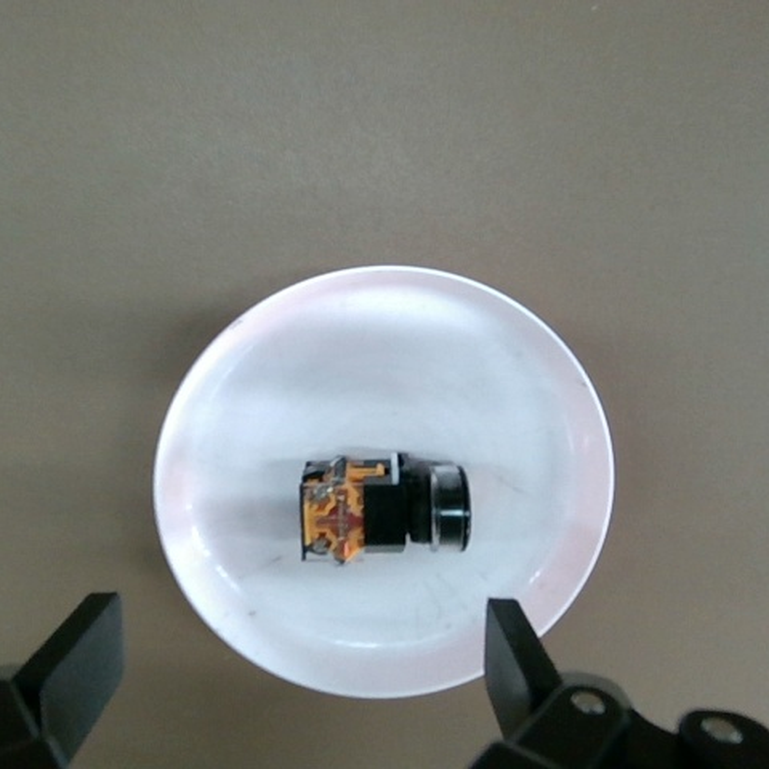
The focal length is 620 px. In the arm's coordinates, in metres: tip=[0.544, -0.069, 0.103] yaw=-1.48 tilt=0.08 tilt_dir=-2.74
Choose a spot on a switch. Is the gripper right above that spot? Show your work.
Switch: at (378, 513)
Going straight down, the gripper lands at: (315, 503)
Gap right in the image ≈ 0.024 m
Gap up in the image ≈ -0.004 m
Image right, in the arm's axes = (cos(yaw), sin(yaw)) = (cos(-1.48), sin(-1.48)) = (0.091, -0.996)
Image up, in the arm's axes = (-sin(yaw), cos(yaw)) = (0.996, 0.091)
Move = gap right * image right + gap up * image up = 0.024 * (0.091, -0.996) + (-0.004) * (0.996, 0.091) = (-0.002, -0.024) m
Target = tip + move = (0.544, -0.069) + (-0.002, -0.024) = (0.542, -0.093) m
Length of the move = sqrt((-0.002)^2 + (-0.024)^2) = 0.024 m
Lined up (within 0.02 m)? 0.024 >= 0.02, so no
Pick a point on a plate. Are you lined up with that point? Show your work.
Plate: at (537, 385)
Going straight down, the gripper lands at: (315, 503)
Gap right in the image ≈ 0.092 m
Gap up in the image ≈ 0.041 m
Image right, in the arm's axes = (cos(yaw), sin(yaw)) = (cos(-1.48), sin(-1.48)) = (0.091, -0.996)
Image up, in the arm's axes = (-sin(yaw), cos(yaw)) = (0.996, 0.091)
Move = gap right * image right + gap up * image up = 0.092 * (0.091, -0.996) + 0.041 * (0.996, 0.091) = (0.049, -0.088) m
Target = tip + move = (0.544, -0.069) + (0.049, -0.088) = (0.593, -0.157) m
Length of the move = sqrt(0.049^2 + (-0.088)^2) = 0.101 m
Lined up (within 0.02 m)? 0.101 >= 0.02, so no
